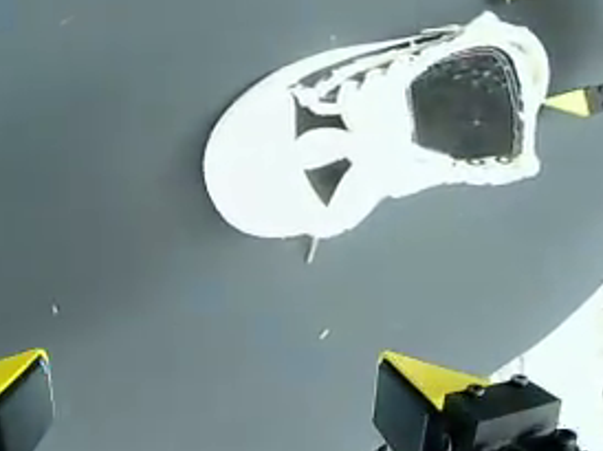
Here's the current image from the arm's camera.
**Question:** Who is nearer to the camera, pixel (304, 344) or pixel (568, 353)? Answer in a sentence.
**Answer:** The nearer one is pixel (304, 344).

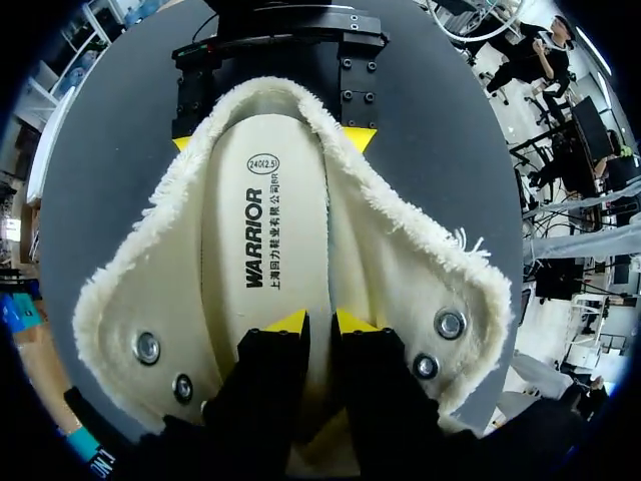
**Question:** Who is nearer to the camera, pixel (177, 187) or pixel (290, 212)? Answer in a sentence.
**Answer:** The nearer one is pixel (177, 187).

